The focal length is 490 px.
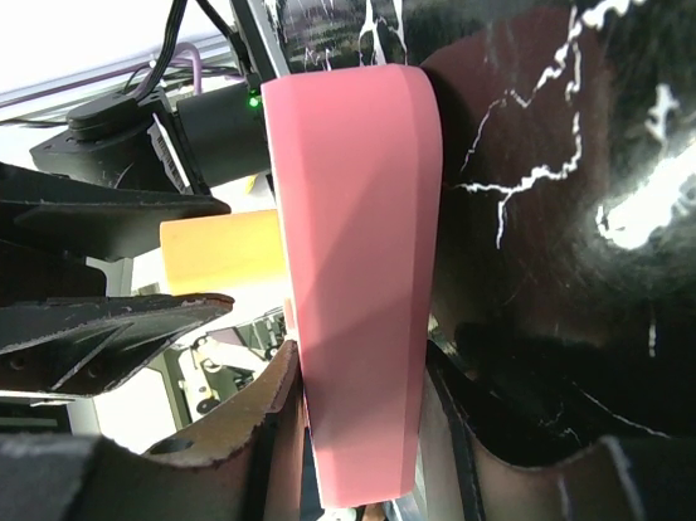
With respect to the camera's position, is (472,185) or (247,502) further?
(472,185)

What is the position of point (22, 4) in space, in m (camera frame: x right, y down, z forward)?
(-0.376, -0.295, 0.596)

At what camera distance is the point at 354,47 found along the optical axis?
133 mm

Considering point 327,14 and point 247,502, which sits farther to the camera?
point 327,14

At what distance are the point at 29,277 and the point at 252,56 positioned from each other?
208 mm

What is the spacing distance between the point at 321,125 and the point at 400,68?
0.74 inches

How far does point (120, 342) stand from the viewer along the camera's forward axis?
0.206 m

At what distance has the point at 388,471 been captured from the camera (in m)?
0.141

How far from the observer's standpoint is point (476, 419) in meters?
0.082

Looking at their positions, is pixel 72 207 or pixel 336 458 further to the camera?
pixel 72 207

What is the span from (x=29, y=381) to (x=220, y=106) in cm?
20.6

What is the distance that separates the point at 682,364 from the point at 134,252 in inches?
8.65

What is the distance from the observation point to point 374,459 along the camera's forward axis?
0.449 feet

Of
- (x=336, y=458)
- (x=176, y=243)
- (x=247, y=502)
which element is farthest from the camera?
(x=176, y=243)

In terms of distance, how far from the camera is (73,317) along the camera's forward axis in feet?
0.574

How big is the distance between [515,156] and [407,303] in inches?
1.60

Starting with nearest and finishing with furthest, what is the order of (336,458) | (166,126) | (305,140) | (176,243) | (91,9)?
(305,140) → (336,458) → (176,243) → (166,126) → (91,9)

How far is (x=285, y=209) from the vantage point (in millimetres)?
86

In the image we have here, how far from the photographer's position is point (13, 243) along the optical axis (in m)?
0.207

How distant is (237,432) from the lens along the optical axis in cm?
7.8

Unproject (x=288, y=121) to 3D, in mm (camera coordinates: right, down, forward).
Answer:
(-10, -23, 82)

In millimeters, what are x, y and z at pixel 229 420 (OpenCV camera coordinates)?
(-20, 27, 84)
